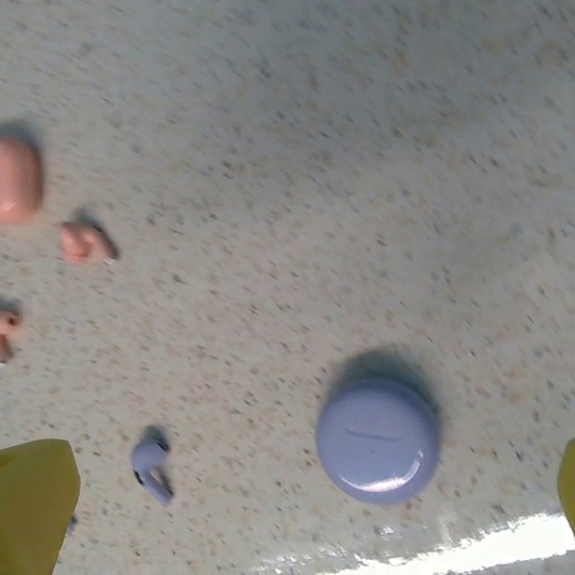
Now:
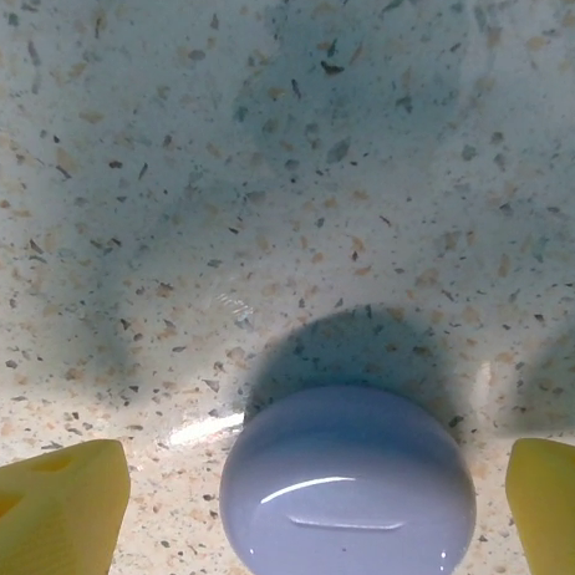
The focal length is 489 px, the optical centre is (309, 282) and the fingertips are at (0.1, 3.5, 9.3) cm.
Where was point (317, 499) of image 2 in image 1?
[359, 416]
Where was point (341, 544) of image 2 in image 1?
[370, 447]
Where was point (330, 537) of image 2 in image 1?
[364, 442]
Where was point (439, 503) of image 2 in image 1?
[415, 425]
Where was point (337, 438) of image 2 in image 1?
[369, 386]
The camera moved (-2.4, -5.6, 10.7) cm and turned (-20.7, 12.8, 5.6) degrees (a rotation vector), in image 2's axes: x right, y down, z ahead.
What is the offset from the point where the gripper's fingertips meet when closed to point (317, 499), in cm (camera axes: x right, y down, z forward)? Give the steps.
Match in image 1: (359, 416)
Lens distortion: small
With the camera's turn undone = (359, 416) rotated by (20.7, -12.8, -5.6) degrees = (252, 236)
Parallax in y = 236 - 499 = -263 px
Pixels from centre = 236 - 282 = -46 px
Depth = (focal length × move down - pixels from centre × move ahead) / parallax = (489 × (-5.6) - (-46) × 10.7) / (-263) = (-2738.4 - (-492.2)) / (-263) = -2246.2 / (-263) = 8.5 cm
Right of the camera = (x - centre x) × depth / focal length = (317 - 309) × 8.5 / 489 = 0.1 cm
Down from the camera = (y - centre y) × depth / focal length = (499 - 282) × 8.5 / 489 = 3.8 cm
From the fingertips = (right, down, depth) - fingertips = (0.1, 3.8, 8.5) - (0.1, 3.5, 9.3) = (0.0, 0.3, -0.8) cm
Between the fingers? yes
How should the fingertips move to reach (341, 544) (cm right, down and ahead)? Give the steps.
Match in image 1: (370, 447)
Lens distortion: small
With the camera's turn undone = (370, 447) rotated by (20.7, -12.8, -5.6) degrees = (265, 263)
Parallax in y = 263 - 544 = -281 px
Pixels from centre = 263 - 282 = -19 px
Depth = (focal length × move down - pixels from centre × move ahead) / parallax = (489 × (-5.6) - (-19) × 10.7) / (-281) = (-2738.4 - (-203.3)) / (-281) = -2535.1 / (-281) = 9.0 cm
Right of the camera = (x - centre x) × depth / focal length = (341 - 309) × 9.0 / 489 = 0.6 cm
Down from the camera = (y - centre y) × depth / focal length = (544 - 282) × 9.0 / 489 = 4.8 cm
From the fingertips = (right, down, depth) - fingertips = (0.6, 4.8, 9.0) - (0.1, 3.5, 9.3) = (0.5, 1.3, -0.3) cm
Between the fingers? maybe
